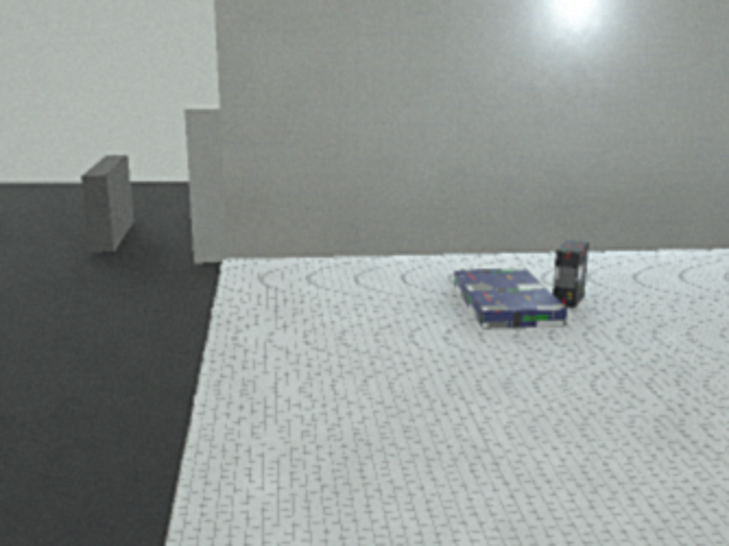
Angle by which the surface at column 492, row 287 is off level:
0 degrees
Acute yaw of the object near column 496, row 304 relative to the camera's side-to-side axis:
85 degrees
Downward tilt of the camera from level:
15 degrees
